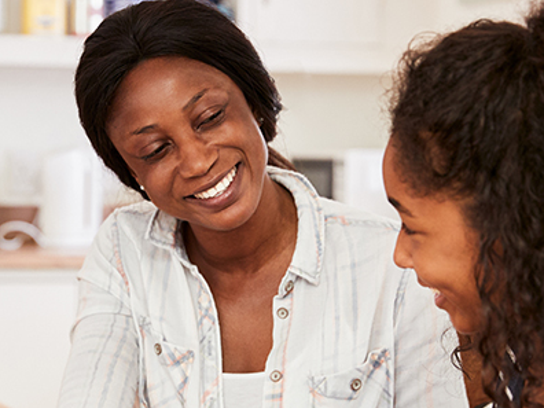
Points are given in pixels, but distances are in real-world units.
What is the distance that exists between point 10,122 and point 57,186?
41cm

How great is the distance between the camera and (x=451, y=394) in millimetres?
1197

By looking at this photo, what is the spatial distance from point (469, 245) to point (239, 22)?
96.2 inches

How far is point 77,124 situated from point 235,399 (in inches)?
88.5

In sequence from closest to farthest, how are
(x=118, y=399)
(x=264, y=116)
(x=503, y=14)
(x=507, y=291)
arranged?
(x=507, y=291) → (x=118, y=399) → (x=264, y=116) → (x=503, y=14)

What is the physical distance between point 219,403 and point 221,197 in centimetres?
28

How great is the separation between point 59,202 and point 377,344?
6.36ft

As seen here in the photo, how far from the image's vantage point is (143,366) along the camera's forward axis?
1.29m

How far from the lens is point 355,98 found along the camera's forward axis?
3617 millimetres

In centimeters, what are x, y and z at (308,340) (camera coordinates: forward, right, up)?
(129, 5, -19)

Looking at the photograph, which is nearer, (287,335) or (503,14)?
(287,335)

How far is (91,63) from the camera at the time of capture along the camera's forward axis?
4.16 ft

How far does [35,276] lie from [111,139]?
1.52m

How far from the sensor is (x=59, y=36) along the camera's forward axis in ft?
9.86

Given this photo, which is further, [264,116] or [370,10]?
[370,10]

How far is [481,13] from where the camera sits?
3.12 m

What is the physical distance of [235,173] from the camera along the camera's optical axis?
4.15ft

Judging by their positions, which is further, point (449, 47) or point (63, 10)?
point (63, 10)

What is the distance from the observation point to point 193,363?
1290 mm

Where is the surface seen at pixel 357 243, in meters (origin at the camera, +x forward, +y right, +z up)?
(1.34, 0.12, -0.06)

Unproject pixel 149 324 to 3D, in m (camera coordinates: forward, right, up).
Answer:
(1.31, -0.17, -0.17)

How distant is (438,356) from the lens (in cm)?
124

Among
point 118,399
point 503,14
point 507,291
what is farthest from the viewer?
point 503,14
